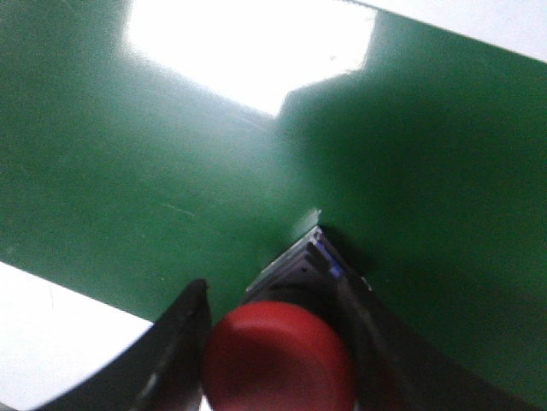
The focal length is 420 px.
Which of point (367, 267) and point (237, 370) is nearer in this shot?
point (237, 370)

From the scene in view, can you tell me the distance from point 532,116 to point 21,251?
213 mm

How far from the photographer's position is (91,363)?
278 mm

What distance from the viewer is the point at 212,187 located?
17.1 cm

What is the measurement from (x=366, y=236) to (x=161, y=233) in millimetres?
84

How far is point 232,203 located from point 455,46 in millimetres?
100

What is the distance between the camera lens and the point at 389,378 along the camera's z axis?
71 millimetres

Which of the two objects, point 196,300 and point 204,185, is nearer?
point 196,300

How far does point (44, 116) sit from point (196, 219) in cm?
7.6

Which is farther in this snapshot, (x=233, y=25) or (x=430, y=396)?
(x=233, y=25)

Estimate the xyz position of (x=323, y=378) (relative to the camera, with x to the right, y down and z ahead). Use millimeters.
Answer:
(11, 38, 88)

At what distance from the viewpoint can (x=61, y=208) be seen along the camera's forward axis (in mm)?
182

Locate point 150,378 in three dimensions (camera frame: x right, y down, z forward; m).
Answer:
(-0.020, 0.030, 0.070)

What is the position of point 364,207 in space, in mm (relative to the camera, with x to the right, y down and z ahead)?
(36, 5, 164)

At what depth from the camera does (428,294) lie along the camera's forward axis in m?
0.166

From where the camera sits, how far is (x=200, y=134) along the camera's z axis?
0.168m

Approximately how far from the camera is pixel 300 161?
0.164 metres

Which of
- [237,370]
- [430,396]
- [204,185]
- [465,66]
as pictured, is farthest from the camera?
[204,185]

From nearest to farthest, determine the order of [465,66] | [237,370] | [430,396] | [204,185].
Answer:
1. [430,396]
2. [237,370]
3. [465,66]
4. [204,185]

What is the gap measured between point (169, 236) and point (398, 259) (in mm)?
94

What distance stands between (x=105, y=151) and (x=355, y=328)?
128 mm

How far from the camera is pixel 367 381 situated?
8.7 centimetres

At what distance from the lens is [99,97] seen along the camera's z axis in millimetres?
171
